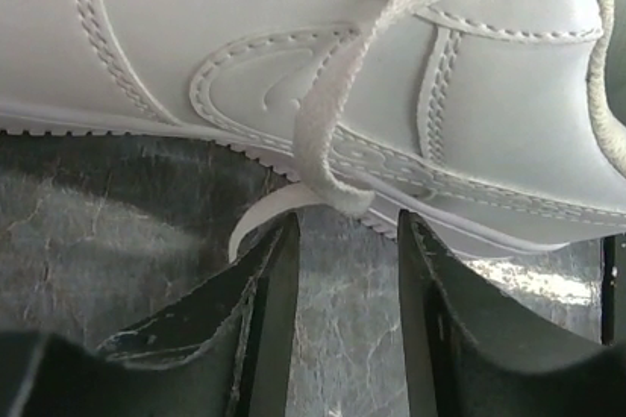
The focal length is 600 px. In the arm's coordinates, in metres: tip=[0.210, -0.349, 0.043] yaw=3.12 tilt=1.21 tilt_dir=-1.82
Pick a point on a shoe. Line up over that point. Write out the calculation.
Shoe: pixel (387, 0)
Going straight down, the gripper lands at: (289, 243)
Error right in the image ~ -0.027 m (measured in the arm's xy plane; from this camera angle, the point appears right of the landing spot)
Error up in the image ~ 0.025 m
Image right, in the arm's axes = (cos(yaw), sin(yaw)) = (cos(3.12), sin(3.12)) = (-1.000, 0.022)
Image up, in the arm's axes = (-sin(yaw), cos(yaw)) = (-0.022, -1.000)
Move = error right * image right + error up * image up = -0.027 * (-1.000, 0.022) + 0.025 * (-0.022, -1.000) = (0.026, -0.026) m
Goal = tip + move = (0.210, -0.349) + (0.026, -0.026) = (0.236, -0.375) m
Length of the move = sqrt(0.026**2 + (-0.026)**2) = 0.037 m
Lined up to begin with (within 0.02 m)? 0.037 >= 0.02, so no
